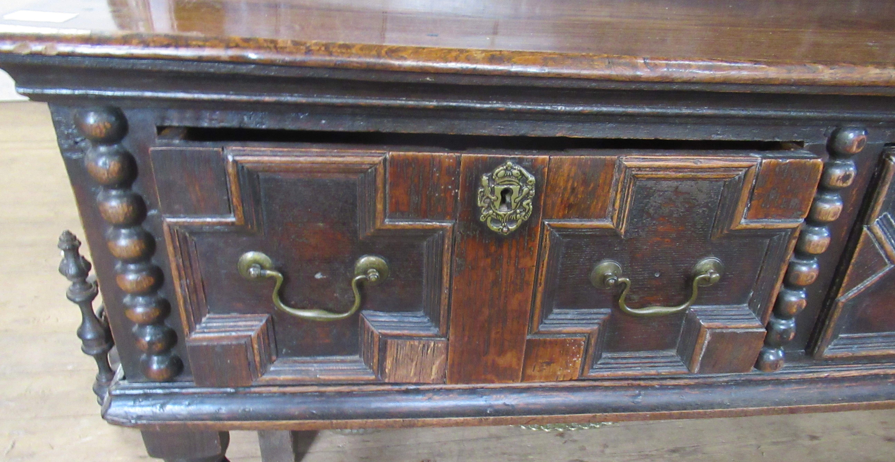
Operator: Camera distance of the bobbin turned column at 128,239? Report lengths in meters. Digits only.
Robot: 0.61
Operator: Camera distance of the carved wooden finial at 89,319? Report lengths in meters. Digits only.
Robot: 0.79
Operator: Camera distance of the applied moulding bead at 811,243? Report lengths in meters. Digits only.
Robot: 0.66
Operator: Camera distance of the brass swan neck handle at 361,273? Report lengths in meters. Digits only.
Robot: 0.64
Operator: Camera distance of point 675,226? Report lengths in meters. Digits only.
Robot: 0.64
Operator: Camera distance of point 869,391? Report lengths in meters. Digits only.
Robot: 0.76
